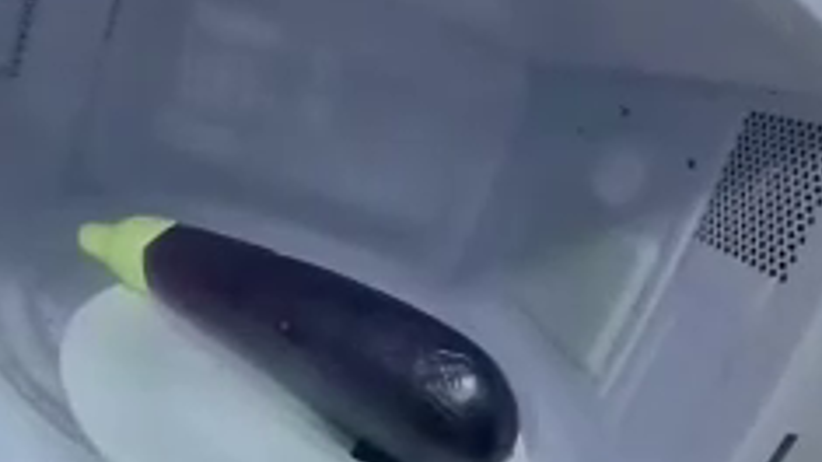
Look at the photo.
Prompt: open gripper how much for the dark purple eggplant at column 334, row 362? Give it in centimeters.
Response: Approximately 3.7 centimeters.

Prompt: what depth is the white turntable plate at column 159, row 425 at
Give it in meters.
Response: 0.139 meters from the camera.

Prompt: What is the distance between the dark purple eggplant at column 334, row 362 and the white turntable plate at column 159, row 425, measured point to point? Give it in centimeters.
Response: About 5.3 centimeters.

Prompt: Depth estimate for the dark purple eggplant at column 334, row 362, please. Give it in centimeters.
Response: 14.2 centimeters.

